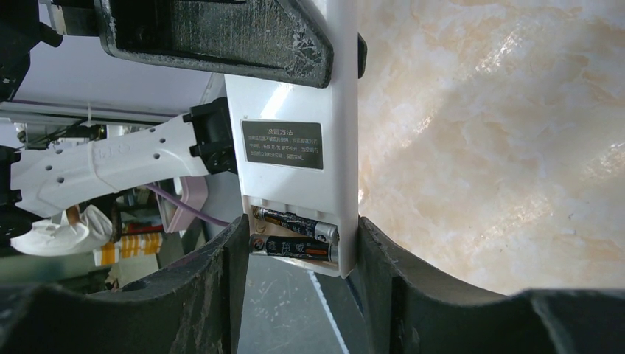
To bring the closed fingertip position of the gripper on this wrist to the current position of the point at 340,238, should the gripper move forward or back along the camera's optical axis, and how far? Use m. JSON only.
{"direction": "back", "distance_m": 0.022}

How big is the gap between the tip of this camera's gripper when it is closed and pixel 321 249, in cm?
2.1

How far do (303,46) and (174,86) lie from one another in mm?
673

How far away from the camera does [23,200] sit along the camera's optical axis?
329 mm

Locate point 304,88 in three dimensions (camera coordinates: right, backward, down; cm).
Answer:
(-0.3, -10.8, -3.1)

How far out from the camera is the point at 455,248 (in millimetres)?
303

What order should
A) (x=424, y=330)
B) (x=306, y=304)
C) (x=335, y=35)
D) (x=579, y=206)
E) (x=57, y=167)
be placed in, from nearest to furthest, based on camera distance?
1. (x=424, y=330)
2. (x=335, y=35)
3. (x=579, y=206)
4. (x=57, y=167)
5. (x=306, y=304)

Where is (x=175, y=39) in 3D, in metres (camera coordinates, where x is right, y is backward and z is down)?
(-0.050, -0.116, -0.051)

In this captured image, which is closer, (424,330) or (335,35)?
(424,330)

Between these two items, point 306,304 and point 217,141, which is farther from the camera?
point 306,304

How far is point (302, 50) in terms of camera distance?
97 mm

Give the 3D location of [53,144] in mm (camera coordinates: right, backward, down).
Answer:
(-511, -620, -67)

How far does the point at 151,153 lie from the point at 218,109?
9.1 cm

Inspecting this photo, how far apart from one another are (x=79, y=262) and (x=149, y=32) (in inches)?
173.49

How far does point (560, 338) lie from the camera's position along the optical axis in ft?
0.112

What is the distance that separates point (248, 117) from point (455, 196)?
9.51 inches

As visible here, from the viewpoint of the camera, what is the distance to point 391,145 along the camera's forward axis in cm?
35.4

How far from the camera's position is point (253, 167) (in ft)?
0.437

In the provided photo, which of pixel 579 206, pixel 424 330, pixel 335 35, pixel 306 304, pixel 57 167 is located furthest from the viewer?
pixel 306 304

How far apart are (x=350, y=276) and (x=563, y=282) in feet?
0.730

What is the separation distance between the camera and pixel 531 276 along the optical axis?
25.5 cm

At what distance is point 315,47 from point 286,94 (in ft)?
0.074

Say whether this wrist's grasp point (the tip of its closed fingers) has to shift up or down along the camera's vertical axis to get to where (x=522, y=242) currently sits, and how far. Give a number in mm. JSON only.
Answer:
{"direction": "down", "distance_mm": 31}

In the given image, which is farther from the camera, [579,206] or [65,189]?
[65,189]

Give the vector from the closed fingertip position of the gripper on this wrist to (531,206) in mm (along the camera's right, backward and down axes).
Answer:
(180, -104, 2)

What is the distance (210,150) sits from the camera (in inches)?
14.45

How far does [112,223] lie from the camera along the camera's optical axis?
8.400 ft
